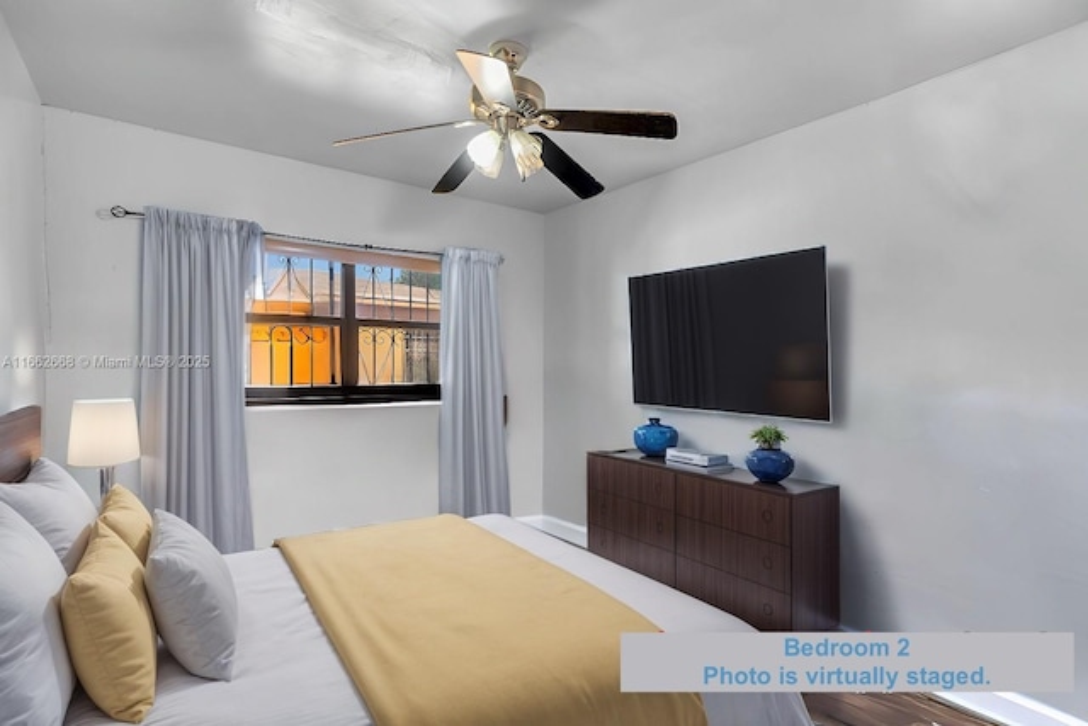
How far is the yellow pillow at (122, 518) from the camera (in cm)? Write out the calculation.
Endpoints: (116, 483), (144, 562)
True size ≈ 26.1 cm
Size in pixels = √((144 − 116)² + (562 − 483)²) = 84 px
Focal length ≈ 570 px
Depth = focal length × true size ÷ size in pixels = 570 × 26.1 ÷ 84 = 177.1 cm
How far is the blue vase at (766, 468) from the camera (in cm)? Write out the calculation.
Endpoints: (745, 464), (794, 464)
True size ≈ 23.8 cm
Size in pixels = 794 − 745 = 49 px
Depth = focal length × true size ÷ size in pixels = 570 × 23.8 ÷ 49 = 276.9 cm
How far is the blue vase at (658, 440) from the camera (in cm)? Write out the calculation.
Endpoints: (632, 437), (678, 437)
True size ≈ 27.5 cm
Size in pixels = 678 − 632 = 46 px
Depth = focal length × true size ÷ size in pixels = 570 × 27.5 ÷ 46 = 340.8 cm
